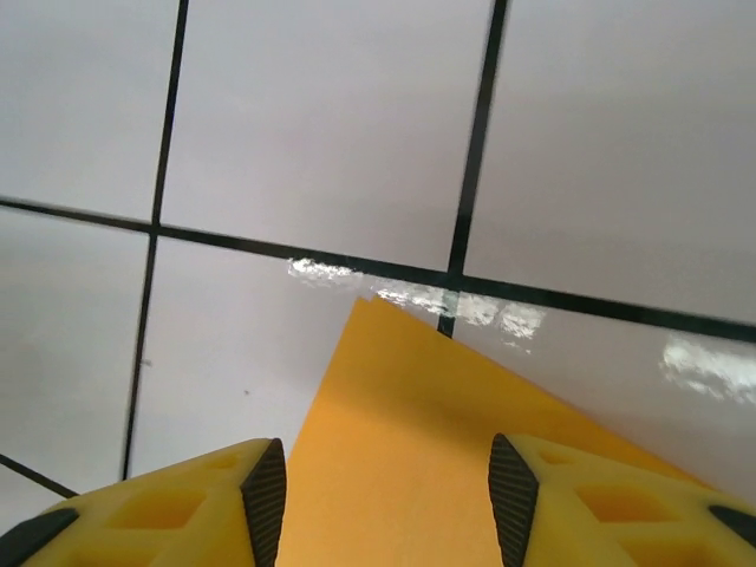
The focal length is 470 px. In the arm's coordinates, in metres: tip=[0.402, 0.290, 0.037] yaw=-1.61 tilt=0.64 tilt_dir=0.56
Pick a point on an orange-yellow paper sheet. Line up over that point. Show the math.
Orange-yellow paper sheet: pixel (390, 460)
Where the gripper would land: (425, 431)
Gap right in the image: about -0.010 m
Gap up in the image: about -0.007 m
Image right, in the arm's axes = (cos(yaw), sin(yaw)) = (cos(-1.61), sin(-1.61)) = (-0.039, -0.999)
Image up, in the arm's axes = (-sin(yaw), cos(yaw)) = (0.999, -0.039)
Move = gap right * image right + gap up * image up = -0.010 * (-0.039, -0.999) + (-0.007) * (0.999, -0.039) = (-0.007, 0.010) m
New position = tip + move = (0.402, 0.290) + (-0.007, 0.010) = (0.395, 0.300) m
Length of the move = sqrt((-0.007)^2 + 0.010^2) = 0.012 m
Lined up to begin with (within 0.02 m)? 0.012 < 0.02, so yes
